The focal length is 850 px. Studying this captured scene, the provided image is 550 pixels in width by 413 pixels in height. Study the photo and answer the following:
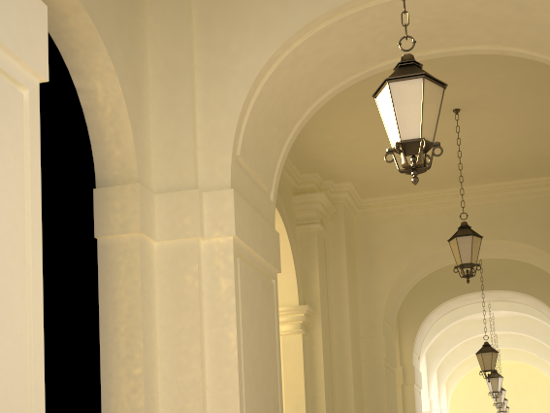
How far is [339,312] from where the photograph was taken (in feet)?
49.0

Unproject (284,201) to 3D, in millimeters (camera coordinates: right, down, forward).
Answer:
(163, -67, 14210)

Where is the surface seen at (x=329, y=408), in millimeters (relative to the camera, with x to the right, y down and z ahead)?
(898, 3343, 13984)

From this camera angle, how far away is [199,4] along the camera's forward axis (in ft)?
27.7

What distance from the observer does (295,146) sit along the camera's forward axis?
13.8 metres

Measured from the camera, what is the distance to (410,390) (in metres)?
19.5

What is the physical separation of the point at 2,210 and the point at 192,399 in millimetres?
3425

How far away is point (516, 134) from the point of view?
1360 centimetres

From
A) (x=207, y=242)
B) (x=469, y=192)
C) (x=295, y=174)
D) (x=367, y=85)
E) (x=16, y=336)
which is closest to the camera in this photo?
(x=16, y=336)

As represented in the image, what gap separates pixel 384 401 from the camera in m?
15.2

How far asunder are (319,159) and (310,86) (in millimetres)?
5473

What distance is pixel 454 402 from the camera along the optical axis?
40.4 m

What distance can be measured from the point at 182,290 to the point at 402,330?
43.4 ft

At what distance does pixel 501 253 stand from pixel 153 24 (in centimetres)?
1000

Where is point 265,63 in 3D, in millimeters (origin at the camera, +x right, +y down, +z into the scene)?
(-74, -1237, 8086)

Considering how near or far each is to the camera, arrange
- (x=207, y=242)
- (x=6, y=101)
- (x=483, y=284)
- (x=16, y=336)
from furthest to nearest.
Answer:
(x=483, y=284) → (x=207, y=242) → (x=6, y=101) → (x=16, y=336)

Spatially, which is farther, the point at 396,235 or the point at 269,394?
the point at 396,235

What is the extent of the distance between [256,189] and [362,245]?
7.91 meters

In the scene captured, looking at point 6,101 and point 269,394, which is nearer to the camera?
point 6,101

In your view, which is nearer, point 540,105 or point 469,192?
point 540,105

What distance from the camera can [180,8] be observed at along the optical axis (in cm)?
837

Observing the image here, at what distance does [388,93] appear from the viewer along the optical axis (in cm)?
580

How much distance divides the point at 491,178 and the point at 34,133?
1187 cm
